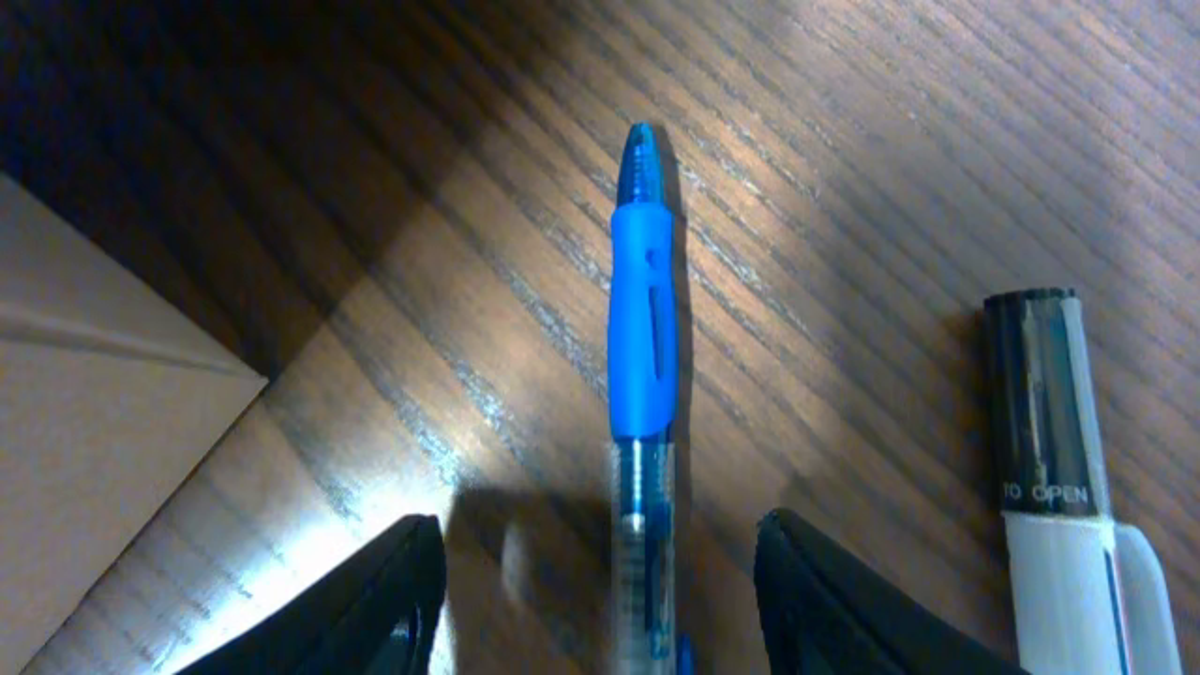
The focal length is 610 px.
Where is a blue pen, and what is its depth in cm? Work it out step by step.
Location: (644, 349)
Opposite edges: (610, 398), (675, 398)
Size in pixels = 675 − 610 = 65 px
Real size ≈ 1.1 cm
Depth = focal length × real size ÷ size in pixels = 610 × 1.1 ÷ 65 = 10.3 cm
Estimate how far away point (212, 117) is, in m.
0.115
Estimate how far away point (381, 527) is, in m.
0.105
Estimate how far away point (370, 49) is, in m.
0.119
